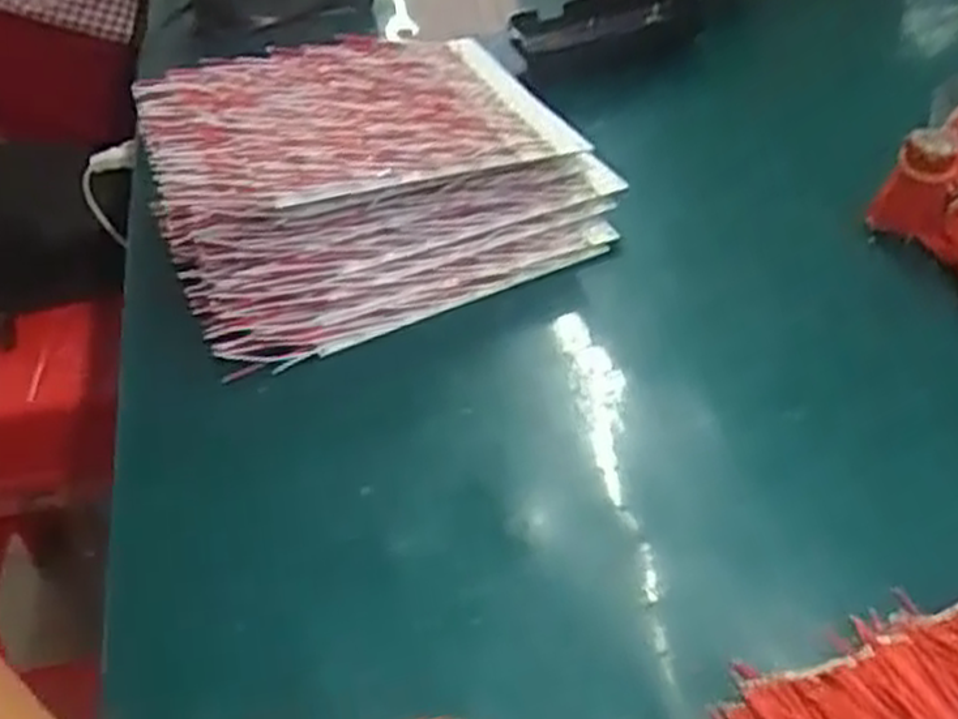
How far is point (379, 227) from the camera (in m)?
0.457
